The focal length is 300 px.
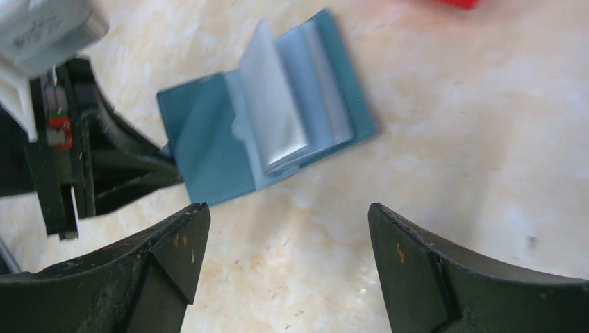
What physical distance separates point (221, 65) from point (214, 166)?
0.10 m

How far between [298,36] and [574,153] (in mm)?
170

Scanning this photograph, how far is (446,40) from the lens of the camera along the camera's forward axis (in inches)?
7.21

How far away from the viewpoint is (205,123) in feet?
0.78

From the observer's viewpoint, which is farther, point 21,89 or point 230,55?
point 230,55

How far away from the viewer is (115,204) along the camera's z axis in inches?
8.80

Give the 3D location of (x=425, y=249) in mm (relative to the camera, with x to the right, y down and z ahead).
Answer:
(39, 24, 88)

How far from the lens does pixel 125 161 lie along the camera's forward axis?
20.5 cm

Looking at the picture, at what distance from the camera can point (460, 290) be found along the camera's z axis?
0.223 feet

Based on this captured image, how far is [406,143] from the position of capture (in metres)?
0.19

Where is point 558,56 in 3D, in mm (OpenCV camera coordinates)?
(138, -59, 155)

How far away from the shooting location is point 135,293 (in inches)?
3.12

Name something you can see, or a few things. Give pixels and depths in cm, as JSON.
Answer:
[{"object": "bench", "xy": [486, 139], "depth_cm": 16.6}]

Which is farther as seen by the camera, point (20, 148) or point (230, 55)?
point (230, 55)

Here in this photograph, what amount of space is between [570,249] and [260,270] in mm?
181

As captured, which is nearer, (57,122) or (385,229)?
(385,229)

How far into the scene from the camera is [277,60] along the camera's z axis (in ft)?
0.66
